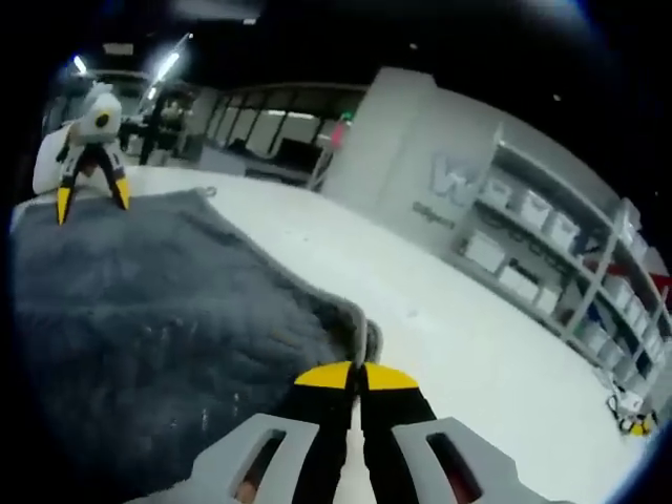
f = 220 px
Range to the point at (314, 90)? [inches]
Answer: 124.3 in
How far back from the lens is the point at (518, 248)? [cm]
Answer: 192.9 cm
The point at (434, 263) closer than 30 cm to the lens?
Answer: No
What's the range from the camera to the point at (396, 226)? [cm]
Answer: 251.3 cm
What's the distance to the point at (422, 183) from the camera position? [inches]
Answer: 91.1 in
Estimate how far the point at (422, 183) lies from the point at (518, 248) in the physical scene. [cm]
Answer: 131.2 cm
